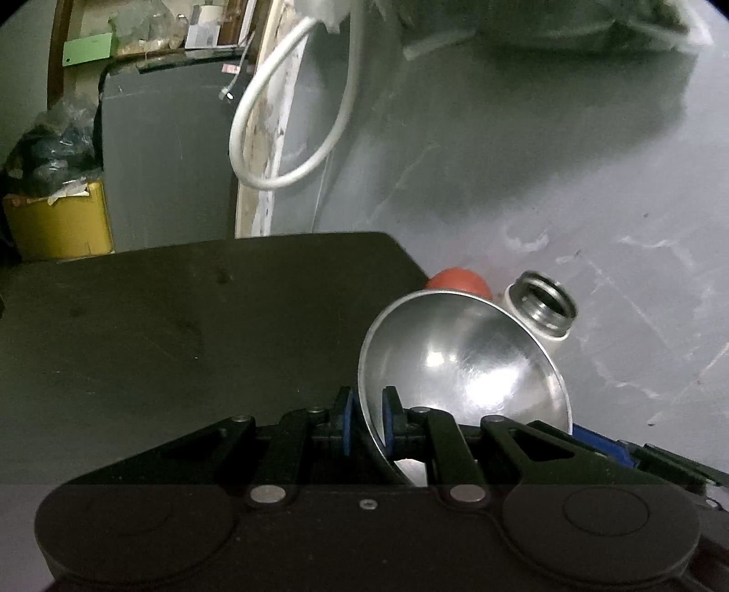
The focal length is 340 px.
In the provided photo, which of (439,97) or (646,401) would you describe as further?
(439,97)

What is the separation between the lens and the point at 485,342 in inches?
8.10

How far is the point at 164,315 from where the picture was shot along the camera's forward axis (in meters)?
0.258

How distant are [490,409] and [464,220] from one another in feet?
0.738

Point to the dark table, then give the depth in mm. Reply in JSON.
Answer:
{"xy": [182, 318], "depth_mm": 261}

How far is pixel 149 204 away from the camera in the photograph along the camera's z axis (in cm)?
79.9

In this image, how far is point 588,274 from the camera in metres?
0.242

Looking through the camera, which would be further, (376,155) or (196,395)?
(376,155)

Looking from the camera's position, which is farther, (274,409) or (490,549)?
(274,409)

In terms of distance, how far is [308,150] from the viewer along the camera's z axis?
0.558 metres

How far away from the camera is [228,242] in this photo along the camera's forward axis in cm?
35.2

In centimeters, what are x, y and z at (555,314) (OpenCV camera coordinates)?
(14.3, 0.3, 23.4)

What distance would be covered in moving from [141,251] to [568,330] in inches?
16.40

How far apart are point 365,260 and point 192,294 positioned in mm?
202

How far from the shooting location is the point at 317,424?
10.5cm

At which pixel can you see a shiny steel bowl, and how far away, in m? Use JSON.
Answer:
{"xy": [465, 359], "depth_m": 0.206}

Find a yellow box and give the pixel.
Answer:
(59, 222)

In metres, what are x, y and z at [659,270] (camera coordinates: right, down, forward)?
(0.218, -0.030, 0.184)

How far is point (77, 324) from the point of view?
216mm

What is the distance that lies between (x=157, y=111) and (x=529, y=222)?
85.9 cm
